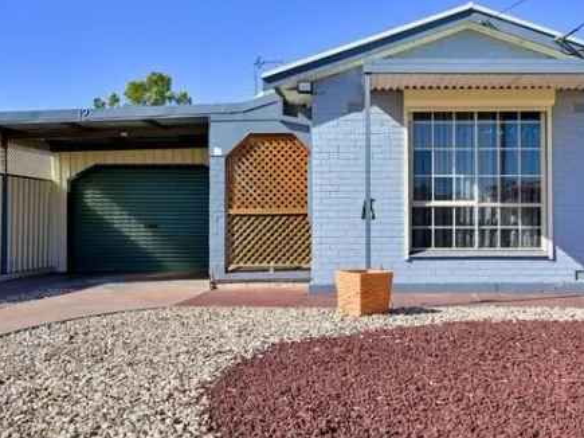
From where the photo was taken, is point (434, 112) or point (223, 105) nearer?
point (434, 112)

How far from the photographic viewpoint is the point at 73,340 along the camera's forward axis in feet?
24.4

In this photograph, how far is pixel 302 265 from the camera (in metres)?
12.0

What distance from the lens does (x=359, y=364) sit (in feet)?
18.4

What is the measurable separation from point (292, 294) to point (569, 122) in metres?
5.30

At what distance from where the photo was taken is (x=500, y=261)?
10.0 meters

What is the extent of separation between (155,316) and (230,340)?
2.25m

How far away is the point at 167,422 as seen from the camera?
4.41m

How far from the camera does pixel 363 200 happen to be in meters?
10.4

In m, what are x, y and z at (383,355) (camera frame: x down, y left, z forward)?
(1.25, -0.84, 5.93)

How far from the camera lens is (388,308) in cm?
857

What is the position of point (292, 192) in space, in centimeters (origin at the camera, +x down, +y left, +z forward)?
(-49, -1, 1205)

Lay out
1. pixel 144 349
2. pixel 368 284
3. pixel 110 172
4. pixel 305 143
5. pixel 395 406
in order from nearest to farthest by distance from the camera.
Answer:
pixel 395 406
pixel 144 349
pixel 368 284
pixel 305 143
pixel 110 172

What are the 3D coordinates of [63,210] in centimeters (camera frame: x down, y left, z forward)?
(-22, 533, 1603)

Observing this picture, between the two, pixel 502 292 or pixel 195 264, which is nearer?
pixel 502 292

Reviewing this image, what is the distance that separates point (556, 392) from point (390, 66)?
5.43m

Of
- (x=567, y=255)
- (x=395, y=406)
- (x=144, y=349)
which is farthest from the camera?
(x=567, y=255)

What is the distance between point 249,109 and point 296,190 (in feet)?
5.60

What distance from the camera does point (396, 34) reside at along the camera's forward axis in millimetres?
10341

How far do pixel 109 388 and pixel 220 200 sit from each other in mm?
6831

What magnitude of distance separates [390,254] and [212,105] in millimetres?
4494

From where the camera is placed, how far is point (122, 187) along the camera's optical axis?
52.2 feet

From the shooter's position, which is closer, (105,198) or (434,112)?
(434,112)
